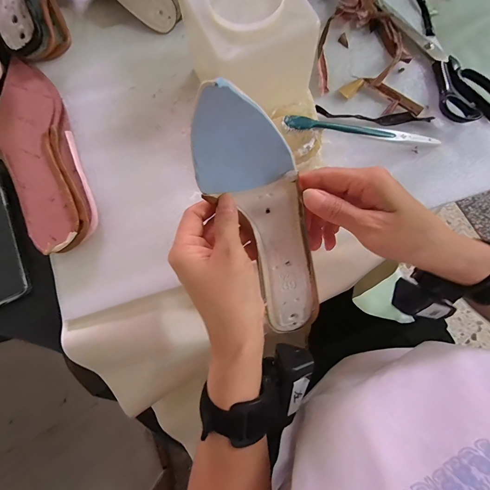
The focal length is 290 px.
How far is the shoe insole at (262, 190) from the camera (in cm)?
23.7
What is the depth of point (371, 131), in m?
0.302
